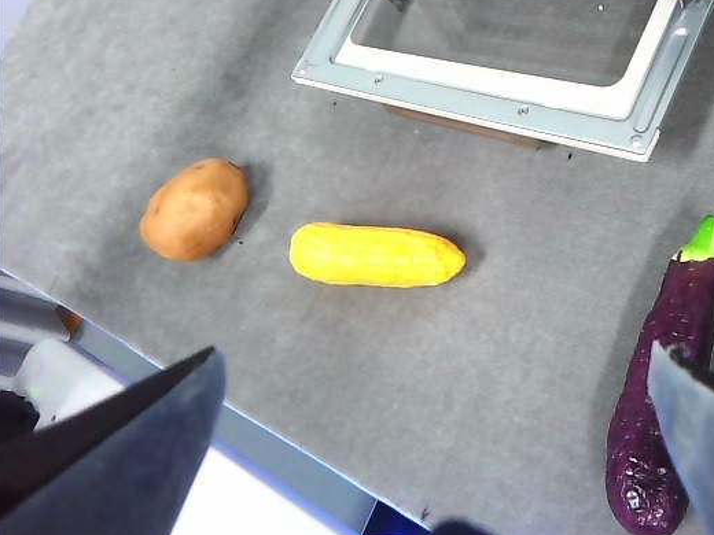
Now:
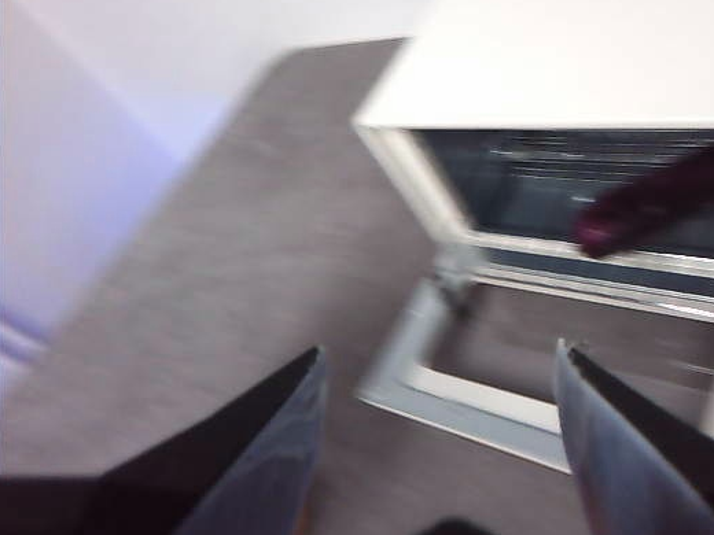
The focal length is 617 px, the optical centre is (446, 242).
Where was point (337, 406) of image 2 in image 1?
[275, 98]
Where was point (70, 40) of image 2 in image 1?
out of view
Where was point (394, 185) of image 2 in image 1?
out of view
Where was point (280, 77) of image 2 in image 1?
out of view
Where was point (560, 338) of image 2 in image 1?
[494, 13]
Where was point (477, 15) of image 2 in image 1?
out of view
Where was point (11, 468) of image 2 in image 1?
out of view
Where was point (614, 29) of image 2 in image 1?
out of view
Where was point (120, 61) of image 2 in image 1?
out of view
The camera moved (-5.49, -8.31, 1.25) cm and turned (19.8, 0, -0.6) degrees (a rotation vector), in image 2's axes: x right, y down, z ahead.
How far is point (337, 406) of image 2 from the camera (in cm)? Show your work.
Match in image 1: (275, 98)
Lens distortion: small
Corrected for the turn = (275, 98) rotated by (-19.8, 0, 0.6) degrees = (279, 312)
Disparity in y = 312 - 406 = -94 px
Pixels from centre = 312 - 242 = 70 px
Depth = (focal length × move down - pixels from centre × move ahead) / disparity = (617 × (-8.31) - 70 × 1.25) / (-94) = (-5127.27 - 87.5) / (-94) = -5214.77 / (-94) = 55.5 cm
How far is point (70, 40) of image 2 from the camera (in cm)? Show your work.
Match in image 1: out of view, so can't triangulate
Depth by eye ≈ 120.5 cm
